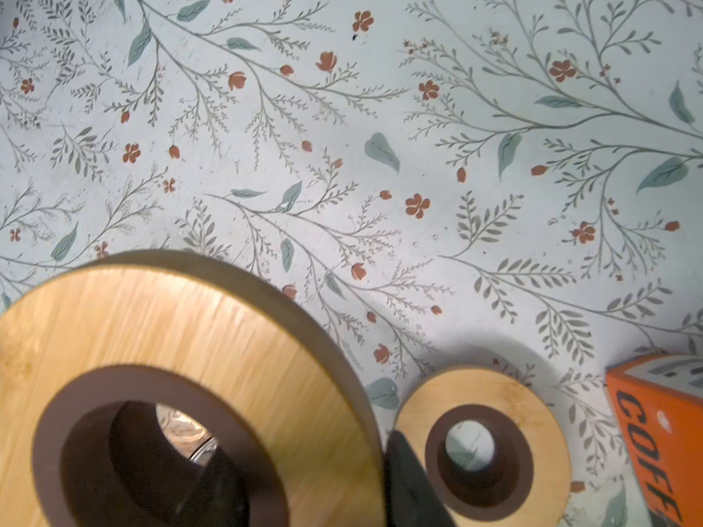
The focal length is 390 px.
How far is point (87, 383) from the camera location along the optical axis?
0.260 ft

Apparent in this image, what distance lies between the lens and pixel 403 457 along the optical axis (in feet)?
0.288

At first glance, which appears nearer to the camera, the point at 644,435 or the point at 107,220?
the point at 644,435

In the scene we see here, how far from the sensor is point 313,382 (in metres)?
0.075

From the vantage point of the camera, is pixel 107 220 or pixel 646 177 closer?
pixel 646 177

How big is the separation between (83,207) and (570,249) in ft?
1.222

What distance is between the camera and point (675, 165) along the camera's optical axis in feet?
0.874

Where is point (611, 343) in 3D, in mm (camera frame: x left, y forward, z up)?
(-163, 265, -46)

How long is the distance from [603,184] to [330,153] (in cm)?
18.5

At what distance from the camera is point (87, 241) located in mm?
303

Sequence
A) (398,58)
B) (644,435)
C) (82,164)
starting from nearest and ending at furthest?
(644,435)
(398,58)
(82,164)

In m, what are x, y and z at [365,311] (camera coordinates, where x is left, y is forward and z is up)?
(-0.008, 0.280, -0.031)

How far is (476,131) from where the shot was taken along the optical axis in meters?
0.279

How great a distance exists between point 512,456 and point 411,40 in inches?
10.64

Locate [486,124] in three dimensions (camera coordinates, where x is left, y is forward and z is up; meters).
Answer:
(-0.094, 0.278, 0.093)

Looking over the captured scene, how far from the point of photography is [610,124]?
0.889 ft

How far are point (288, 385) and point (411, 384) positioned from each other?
21.3cm

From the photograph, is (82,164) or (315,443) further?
(82,164)

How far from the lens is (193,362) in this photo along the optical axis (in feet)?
0.250

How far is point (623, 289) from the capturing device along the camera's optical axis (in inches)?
10.47

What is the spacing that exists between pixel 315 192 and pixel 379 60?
106 millimetres

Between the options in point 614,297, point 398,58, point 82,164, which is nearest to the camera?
point 614,297

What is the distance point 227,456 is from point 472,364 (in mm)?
219
